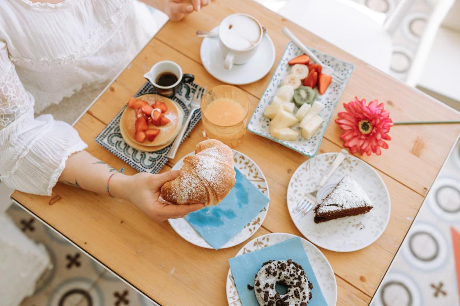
Question: What distance is the blue napkin at [228, 213] from the camera at, in millimetres? No need to be exact.
Answer: 869

Question: How far is the blue napkin at [228, 213] to the croissant at [203, 176], in millimetres? No need to be exact.
Answer: 137

Question: What's the distance between the donut plate at [313, 258] and the fruit platter at [299, 101], in millimetres? No need to be exact.
Answer: 308

Question: is the fruit platter at [299, 101] thinner than 300 mm across
Yes or no?
Answer: Yes

